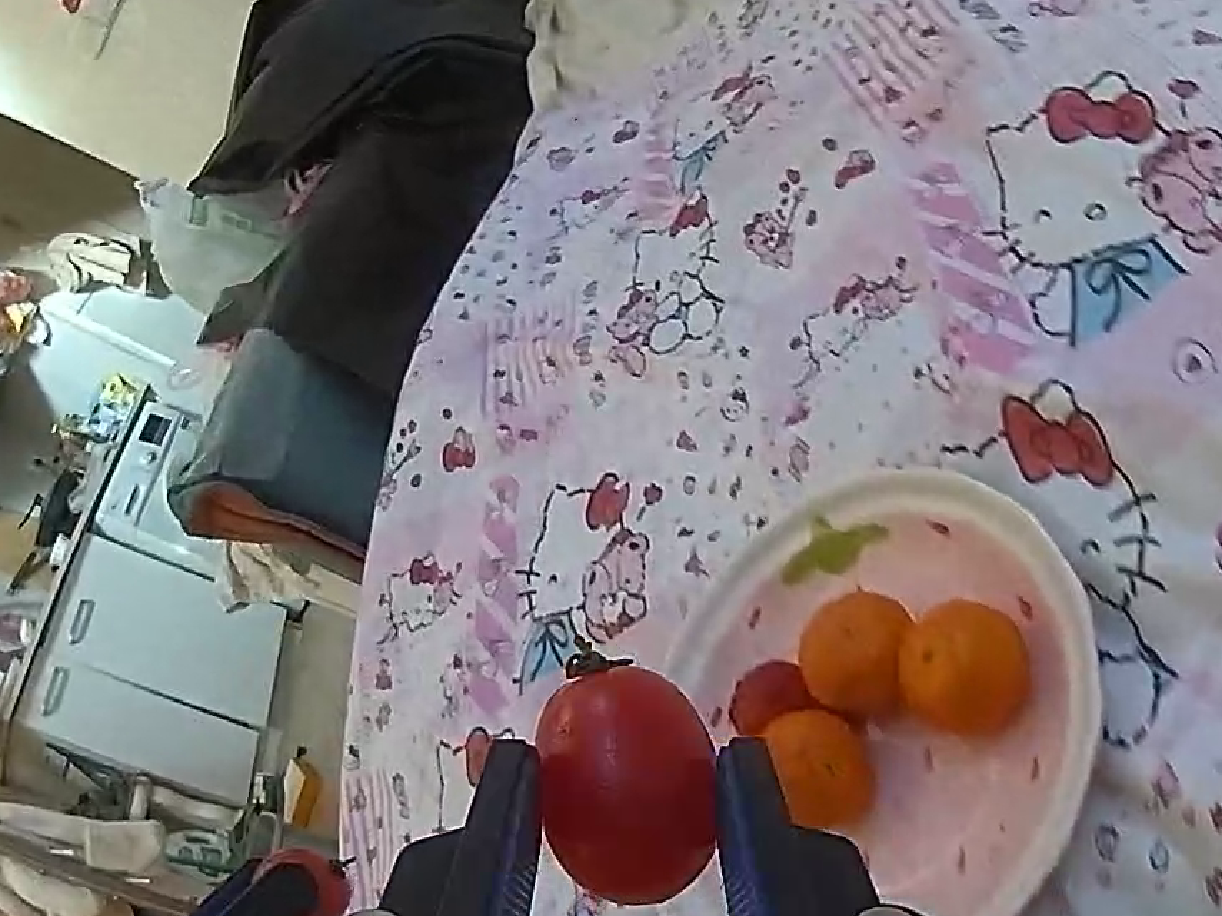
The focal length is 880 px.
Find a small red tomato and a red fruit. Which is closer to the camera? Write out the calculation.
Small red tomato: at (619, 736), depth ≈ 13.0 cm
Red fruit: at (771, 690), depth ≈ 32.5 cm
Compare the depths: 13.0 < 32.5
Closer to the camera: small red tomato
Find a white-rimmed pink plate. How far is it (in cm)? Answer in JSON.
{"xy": [968, 826], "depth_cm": 26.5}
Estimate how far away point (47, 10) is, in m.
1.23
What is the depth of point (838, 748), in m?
0.29
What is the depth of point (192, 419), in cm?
285.4
